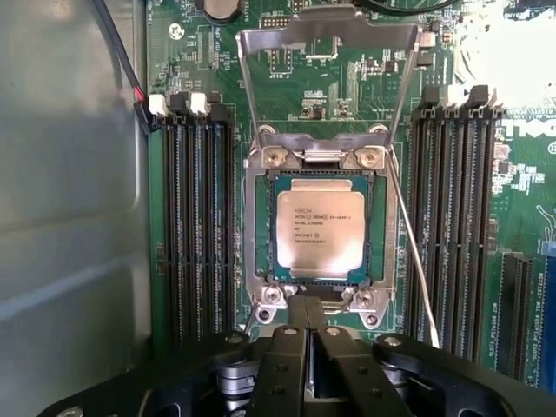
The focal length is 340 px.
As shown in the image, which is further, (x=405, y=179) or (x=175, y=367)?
(x=405, y=179)

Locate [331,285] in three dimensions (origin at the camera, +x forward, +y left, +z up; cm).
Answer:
(17.4, -2.7, -3.7)

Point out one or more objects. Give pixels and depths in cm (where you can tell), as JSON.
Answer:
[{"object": "socket", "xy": [257, 234], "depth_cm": 18.1}, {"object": "thin wire lever", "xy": [416, 261]}, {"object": "cpu", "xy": [320, 228], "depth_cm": 17.0}]

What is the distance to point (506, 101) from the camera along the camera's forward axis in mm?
164

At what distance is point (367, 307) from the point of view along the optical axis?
6.92 inches

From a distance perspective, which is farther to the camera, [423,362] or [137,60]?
[137,60]

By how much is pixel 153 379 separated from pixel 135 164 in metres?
0.12

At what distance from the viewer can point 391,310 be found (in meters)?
0.18

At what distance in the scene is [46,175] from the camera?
0.385 feet

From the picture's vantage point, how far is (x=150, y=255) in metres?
0.19

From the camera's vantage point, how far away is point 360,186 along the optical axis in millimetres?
168

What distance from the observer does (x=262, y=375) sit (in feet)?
0.27

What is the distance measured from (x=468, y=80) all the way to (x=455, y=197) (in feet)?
0.19

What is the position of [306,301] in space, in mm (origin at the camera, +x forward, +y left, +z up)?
(145, -12, -38)

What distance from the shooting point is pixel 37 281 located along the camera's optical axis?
0.378 ft

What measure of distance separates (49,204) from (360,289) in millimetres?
140

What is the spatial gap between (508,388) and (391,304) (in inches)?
3.91
